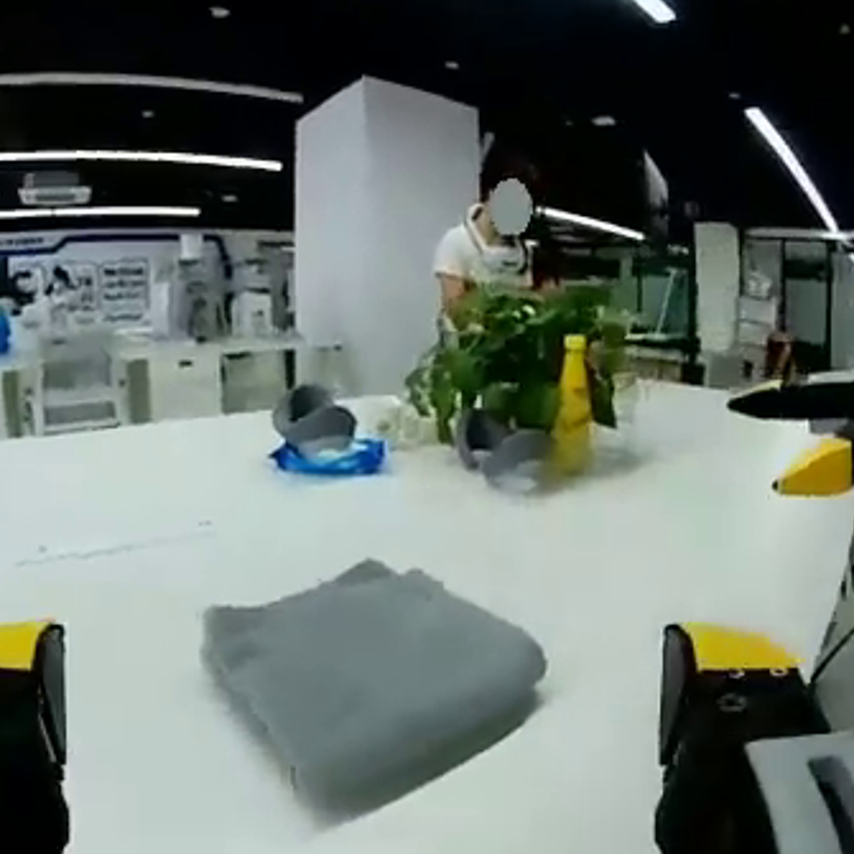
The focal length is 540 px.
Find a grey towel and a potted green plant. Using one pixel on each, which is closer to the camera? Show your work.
Grey towel: at (370, 676), depth ≈ 30.2 cm
Potted green plant: at (495, 363), depth ≈ 82.3 cm
Depths: 30.2 < 82.3
Answer: grey towel
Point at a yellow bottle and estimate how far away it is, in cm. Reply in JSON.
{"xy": [569, 455], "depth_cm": 77.5}
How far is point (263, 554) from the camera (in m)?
0.534
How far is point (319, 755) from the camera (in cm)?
23.8
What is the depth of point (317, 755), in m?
0.238
